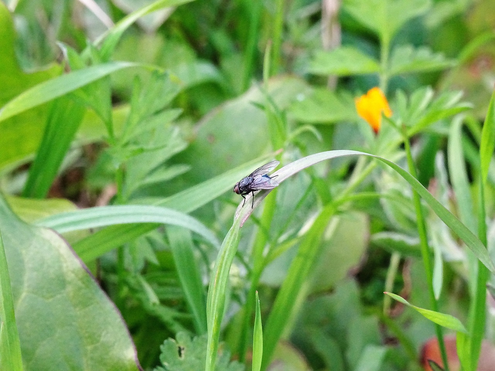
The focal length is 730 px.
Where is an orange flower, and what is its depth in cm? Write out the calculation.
Pixel: (373, 108)
Opposite edges: (369, 89), (377, 133)
Size in the image = √((377 - 369)² + (133 - 89)²) = 45 px
True size ≈ 1.1 cm
Distance = focal length · true size / size in the image = 730 · 1.1 / 45 = 17.8 cm
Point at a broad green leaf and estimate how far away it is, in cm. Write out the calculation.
Pixel: (171, 201)
Opposite edges: (78, 254), (267, 157)
Size in the image = √((267 - 78)² + (254 - 157)²) = 212 px
True size ≈ 3.8 cm
Distance = focal length · true size / size in the image = 730 · 3.8 / 212 = 13.1 cm
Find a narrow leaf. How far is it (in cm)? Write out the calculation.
Pixel: (434, 315)
Opposite edges: (384, 292), (466, 332)
Size in the image = √((466 - 384)² + (332 - 292)²) = 91 px
True size ≈ 1.4 cm
Distance = focal length · true size / size in the image = 730 · 1.4 / 91 = 11.2 cm
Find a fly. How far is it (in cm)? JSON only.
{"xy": [256, 181], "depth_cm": 12.2}
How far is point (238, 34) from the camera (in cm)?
24.0
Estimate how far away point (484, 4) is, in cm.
24.2
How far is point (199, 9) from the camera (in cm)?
23.4
